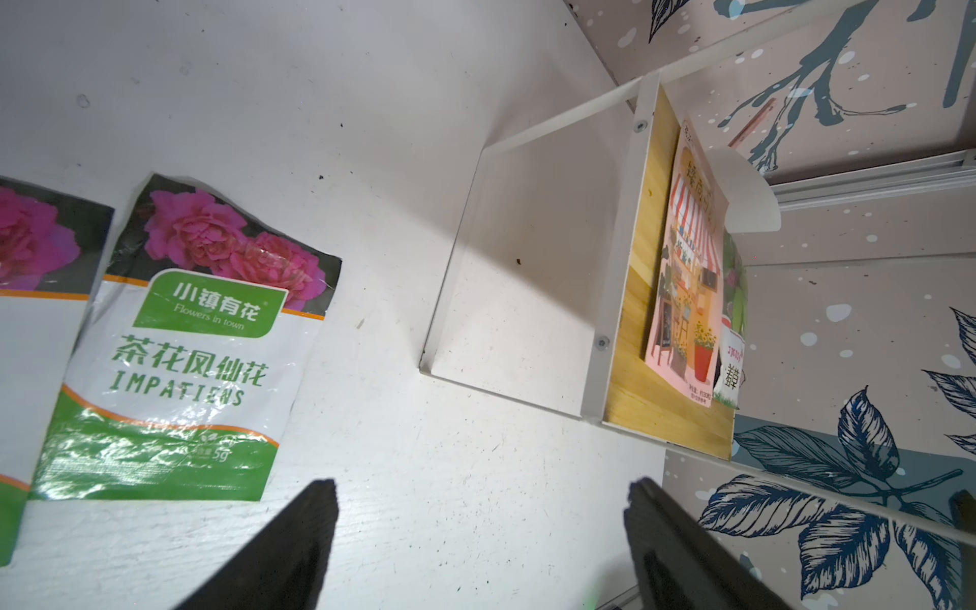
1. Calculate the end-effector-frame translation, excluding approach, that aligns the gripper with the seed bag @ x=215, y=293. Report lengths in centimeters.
14.5 to the left, 0.6 up
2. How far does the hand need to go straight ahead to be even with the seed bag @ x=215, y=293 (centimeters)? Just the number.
10.6
